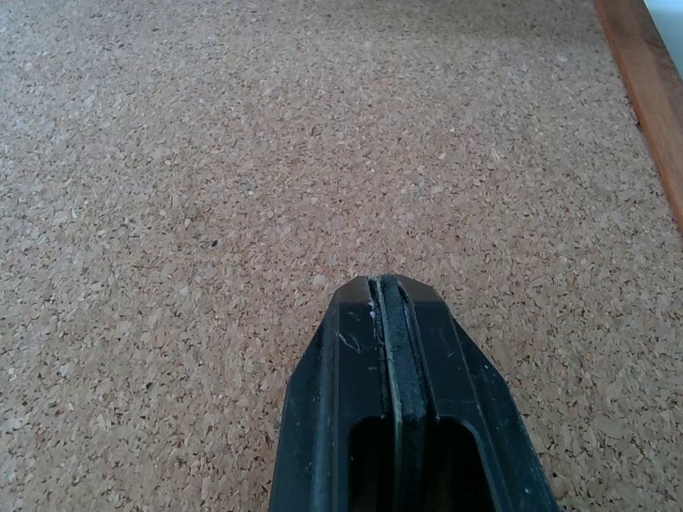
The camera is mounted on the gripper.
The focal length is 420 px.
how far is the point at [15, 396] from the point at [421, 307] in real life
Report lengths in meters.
0.093

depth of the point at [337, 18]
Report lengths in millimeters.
168

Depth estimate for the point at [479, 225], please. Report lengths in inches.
4.6

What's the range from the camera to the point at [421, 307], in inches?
3.1

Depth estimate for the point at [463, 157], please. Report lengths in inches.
5.1

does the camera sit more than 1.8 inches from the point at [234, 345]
yes

